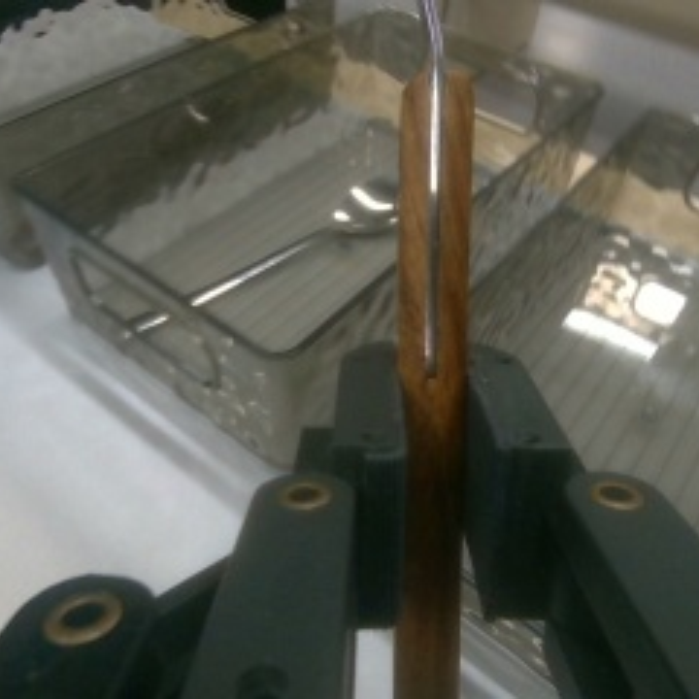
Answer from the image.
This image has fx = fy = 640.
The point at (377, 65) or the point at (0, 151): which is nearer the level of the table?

point at (377, 65)

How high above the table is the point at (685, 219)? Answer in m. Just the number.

0.022

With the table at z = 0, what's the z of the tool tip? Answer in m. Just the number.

0.144

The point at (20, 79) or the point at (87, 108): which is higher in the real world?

point at (87, 108)

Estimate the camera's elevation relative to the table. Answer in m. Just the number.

0.233

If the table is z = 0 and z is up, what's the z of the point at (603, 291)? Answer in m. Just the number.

0.000

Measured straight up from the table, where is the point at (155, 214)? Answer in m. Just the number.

0.023

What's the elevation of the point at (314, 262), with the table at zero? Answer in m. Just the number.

0.000

